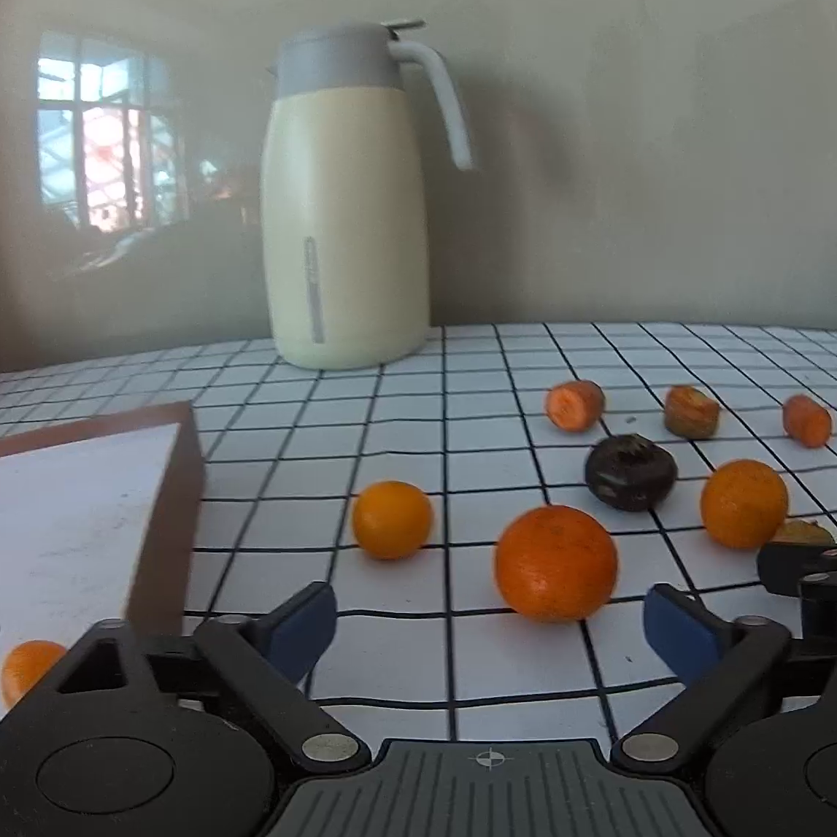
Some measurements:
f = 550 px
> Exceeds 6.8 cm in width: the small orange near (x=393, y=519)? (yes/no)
no
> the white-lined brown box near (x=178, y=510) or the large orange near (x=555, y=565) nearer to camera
the large orange
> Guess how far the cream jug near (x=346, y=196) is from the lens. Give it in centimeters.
34 cm
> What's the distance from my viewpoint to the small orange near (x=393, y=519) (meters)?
0.21 m
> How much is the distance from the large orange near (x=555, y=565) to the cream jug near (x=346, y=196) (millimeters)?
306 mm
